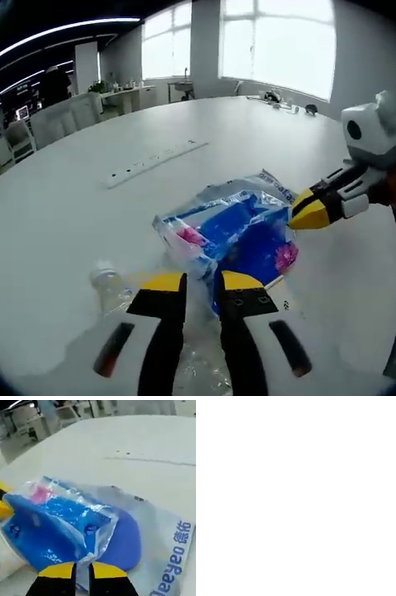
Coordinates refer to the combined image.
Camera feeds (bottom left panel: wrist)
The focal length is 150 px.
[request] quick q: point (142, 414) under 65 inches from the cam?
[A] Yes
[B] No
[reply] A
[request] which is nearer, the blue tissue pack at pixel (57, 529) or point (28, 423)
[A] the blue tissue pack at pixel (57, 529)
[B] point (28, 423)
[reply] A
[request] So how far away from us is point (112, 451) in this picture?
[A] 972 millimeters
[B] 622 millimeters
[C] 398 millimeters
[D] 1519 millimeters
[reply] C
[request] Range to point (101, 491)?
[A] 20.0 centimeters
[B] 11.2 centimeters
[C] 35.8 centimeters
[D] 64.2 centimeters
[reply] A
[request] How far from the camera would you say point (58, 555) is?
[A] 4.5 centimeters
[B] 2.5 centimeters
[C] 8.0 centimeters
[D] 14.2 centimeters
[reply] D
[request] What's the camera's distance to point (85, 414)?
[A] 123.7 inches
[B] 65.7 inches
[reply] A
